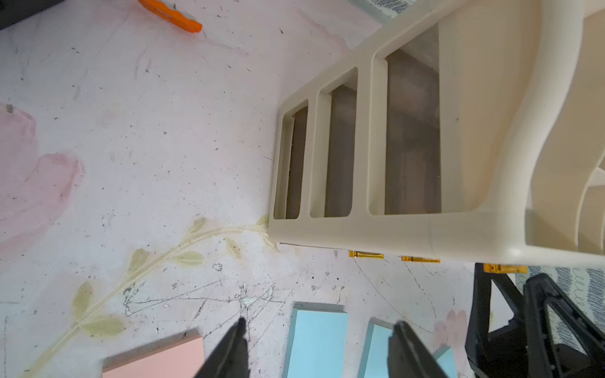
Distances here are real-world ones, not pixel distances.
Calculate the distance from the spot at pixel (183, 269) to the spot at pixel (294, 101). Tell me briefly. Answer: Roughly 19.9cm in a straight line.
Depth to the spot at pixel (500, 50), please. Tell me briefly. Answer: Roughly 14.0cm from the viewpoint.
Does the camera see the spot at pixel (381, 147) from a shorter distance than the spot at pixel (294, 101)? (yes/no) Answer: Yes
What depth does the camera see the spot at pixel (135, 58) at? Tell me briefly. Answer: Roughly 28.4cm from the viewpoint.
